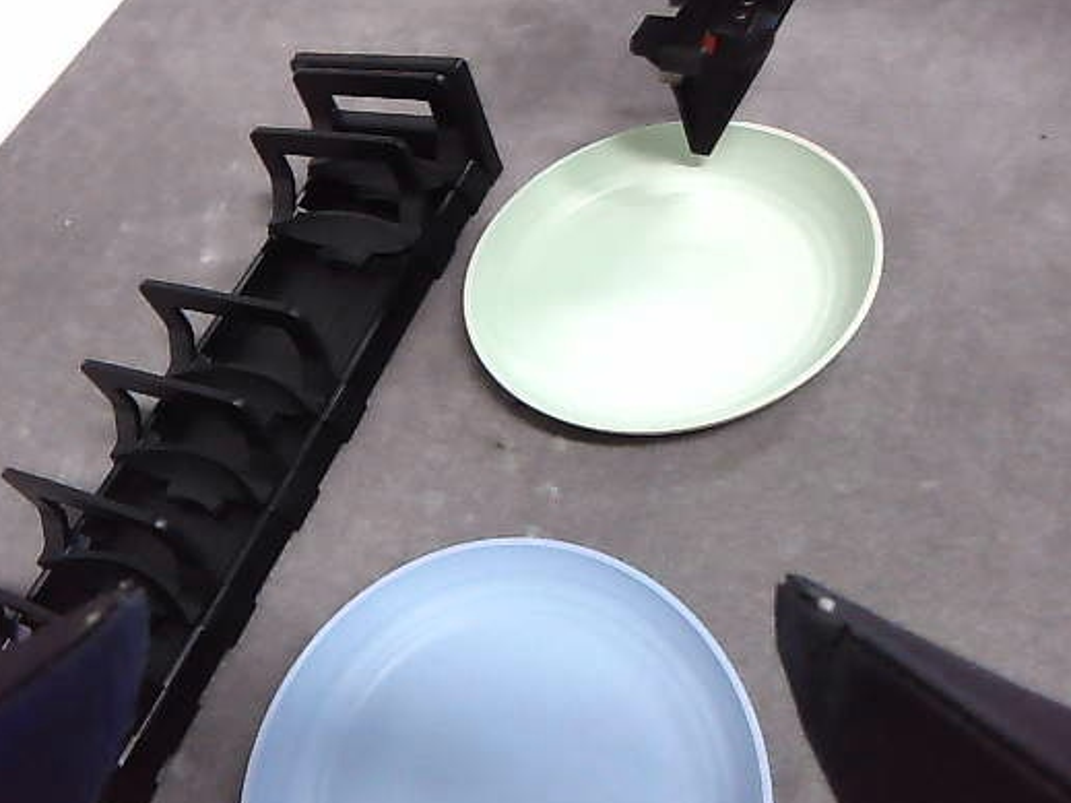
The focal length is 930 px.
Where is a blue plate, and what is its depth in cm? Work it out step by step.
Location: (512, 729)
Edge pixels: (261, 727), (758, 727)
Apparent size = 758 - 261 = 497 px
Actual size ≈ 19.3 cm
Depth = focal length × actual size / apparent size = 930 × 19.3 / 497 = 36.1 cm
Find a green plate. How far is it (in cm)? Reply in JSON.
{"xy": [675, 279], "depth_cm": 47.5}
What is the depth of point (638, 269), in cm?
48.6
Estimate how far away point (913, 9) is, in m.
0.530
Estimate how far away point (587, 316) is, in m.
0.478
